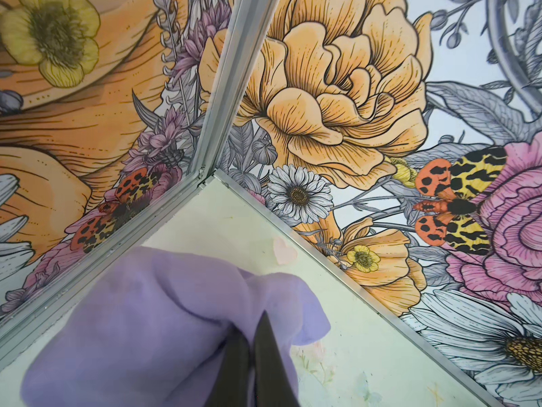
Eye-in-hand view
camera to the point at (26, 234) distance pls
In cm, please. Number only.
20.7
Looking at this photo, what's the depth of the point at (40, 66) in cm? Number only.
13.5
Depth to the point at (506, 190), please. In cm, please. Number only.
30.0
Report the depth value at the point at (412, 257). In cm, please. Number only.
40.8
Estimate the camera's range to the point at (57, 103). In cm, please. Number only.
15.8
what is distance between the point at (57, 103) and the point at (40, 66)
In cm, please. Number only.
2.9
